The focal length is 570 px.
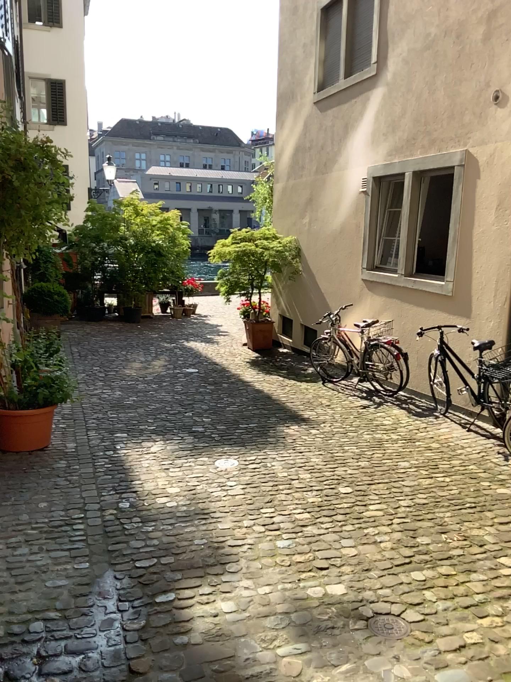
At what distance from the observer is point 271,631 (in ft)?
8.16

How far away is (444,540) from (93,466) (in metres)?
2.56

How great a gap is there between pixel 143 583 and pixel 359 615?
1.06 metres

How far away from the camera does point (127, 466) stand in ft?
14.3

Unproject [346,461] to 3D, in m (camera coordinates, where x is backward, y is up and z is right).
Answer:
(-4.60, -0.99, 0.72)

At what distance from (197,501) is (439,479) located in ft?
5.96

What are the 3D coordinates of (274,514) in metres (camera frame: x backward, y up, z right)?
(-3.63, -1.12, 0.11)

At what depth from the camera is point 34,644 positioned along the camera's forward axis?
2352 mm

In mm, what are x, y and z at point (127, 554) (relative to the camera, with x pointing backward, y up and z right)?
(-3090, -1171, -702)

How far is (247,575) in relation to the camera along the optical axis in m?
2.91

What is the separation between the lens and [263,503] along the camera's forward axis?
149 inches

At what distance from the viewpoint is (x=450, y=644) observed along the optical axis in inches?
94.6

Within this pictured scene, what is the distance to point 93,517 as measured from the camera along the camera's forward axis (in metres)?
3.51

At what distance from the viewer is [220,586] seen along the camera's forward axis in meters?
2.81

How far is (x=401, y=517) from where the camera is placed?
3.61m
